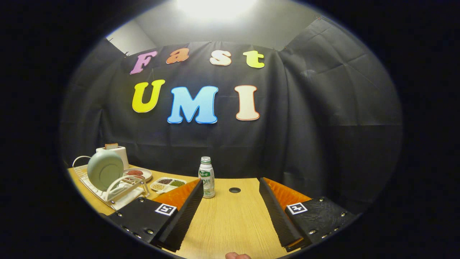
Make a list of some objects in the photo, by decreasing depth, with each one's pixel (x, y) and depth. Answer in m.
- yellow letter: [253, 56]; 0.817 m
- orange letter: [220, 57]; 0.780 m
- orange letter: [247, 112]; 0.775 m
- blue letter: [204, 100]; 0.750 m
- orange letter: [180, 55]; 0.728 m
- yellow letter: [137, 105]; 0.664 m
- white plate: [147, 174]; 0.501 m
- white green bottle: [206, 173]; 0.391 m

